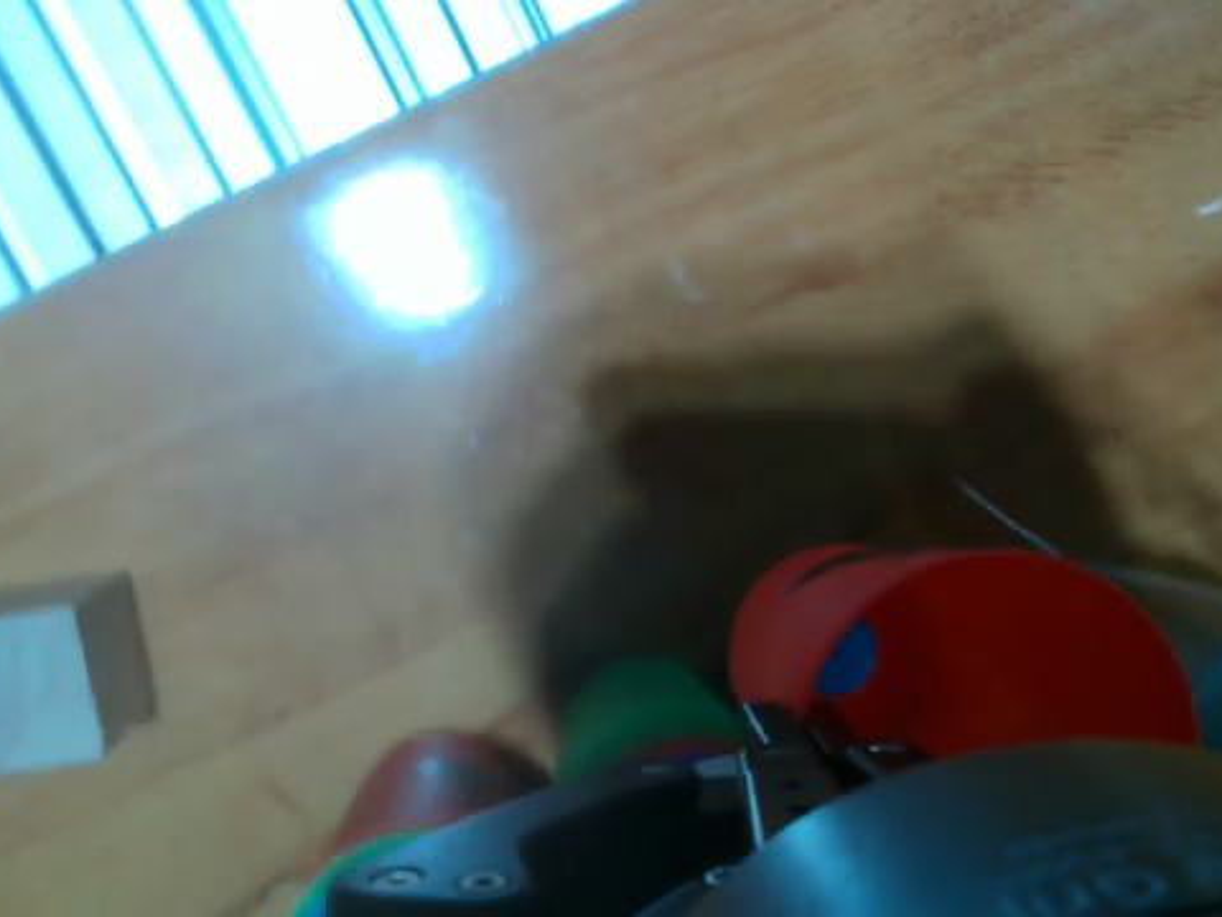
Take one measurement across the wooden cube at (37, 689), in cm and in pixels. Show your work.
Actual size ≈ 5.8 cm
Opposite edges: (17, 588), (53, 767)
Size in pixels = √((53 - 17)² + (767 - 588)²) = 183 px
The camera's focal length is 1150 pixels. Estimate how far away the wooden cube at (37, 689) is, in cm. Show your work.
Depth = focal length × actual size / size in pixels = 1150 × 5.8 / 183 = 36.4 cm
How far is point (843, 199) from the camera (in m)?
0.39
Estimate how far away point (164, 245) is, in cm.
37.4
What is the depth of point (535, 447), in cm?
39.5
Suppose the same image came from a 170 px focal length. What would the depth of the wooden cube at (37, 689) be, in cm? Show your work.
Depth = focal length × actual size / size in pixels = 170 × 5.8 / 183 = 5.4 cm
